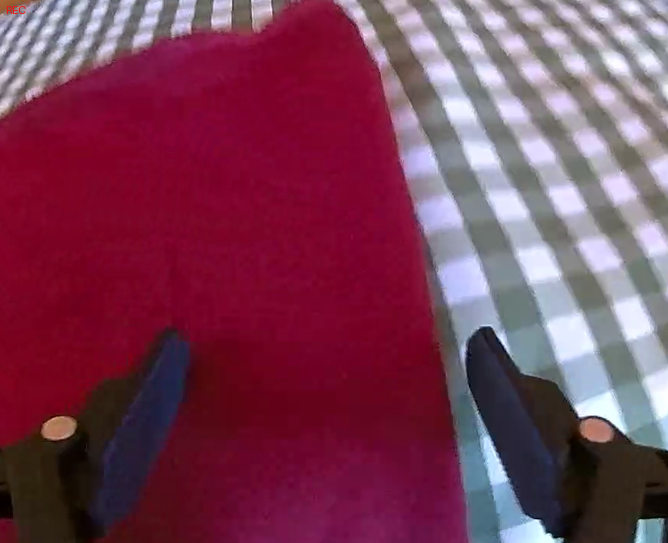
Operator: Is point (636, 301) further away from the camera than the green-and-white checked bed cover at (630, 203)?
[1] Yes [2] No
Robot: [2]
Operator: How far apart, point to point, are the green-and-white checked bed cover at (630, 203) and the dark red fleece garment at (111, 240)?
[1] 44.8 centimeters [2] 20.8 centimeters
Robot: [2]
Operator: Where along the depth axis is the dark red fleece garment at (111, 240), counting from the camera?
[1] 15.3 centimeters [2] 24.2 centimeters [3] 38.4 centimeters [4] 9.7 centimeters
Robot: [1]
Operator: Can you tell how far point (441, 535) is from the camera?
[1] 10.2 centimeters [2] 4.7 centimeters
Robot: [1]
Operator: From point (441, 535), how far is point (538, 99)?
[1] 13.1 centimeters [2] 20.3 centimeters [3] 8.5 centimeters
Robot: [2]
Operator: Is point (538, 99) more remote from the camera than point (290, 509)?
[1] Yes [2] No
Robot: [1]
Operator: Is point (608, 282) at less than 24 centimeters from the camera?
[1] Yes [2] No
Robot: [1]
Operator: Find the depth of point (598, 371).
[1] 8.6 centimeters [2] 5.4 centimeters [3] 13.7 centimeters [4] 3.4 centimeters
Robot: [3]
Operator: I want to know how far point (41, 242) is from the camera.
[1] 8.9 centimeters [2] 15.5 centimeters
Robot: [2]
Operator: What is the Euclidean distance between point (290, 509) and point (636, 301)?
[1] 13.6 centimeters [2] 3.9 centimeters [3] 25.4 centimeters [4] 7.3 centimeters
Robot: [1]
